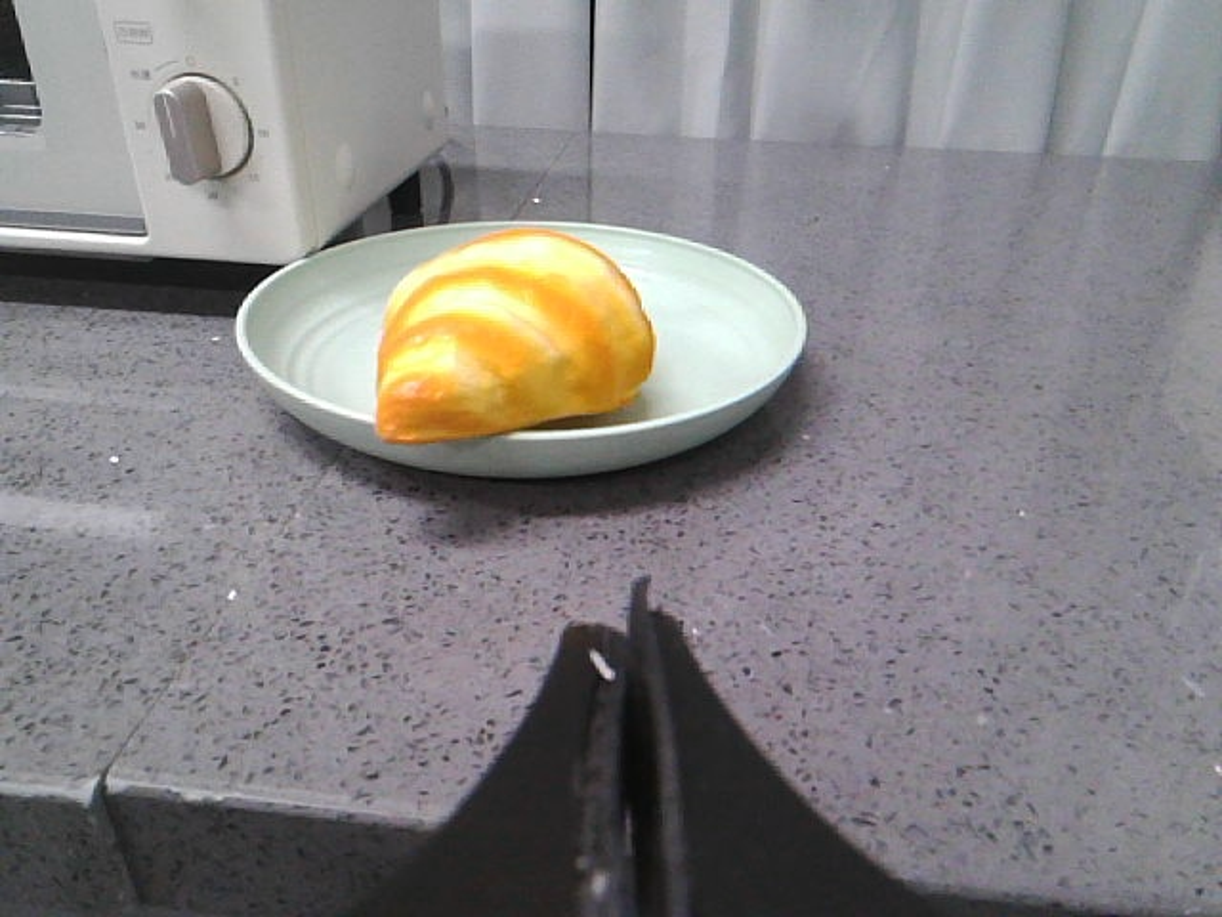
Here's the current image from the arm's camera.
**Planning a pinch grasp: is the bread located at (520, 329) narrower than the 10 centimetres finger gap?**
yes

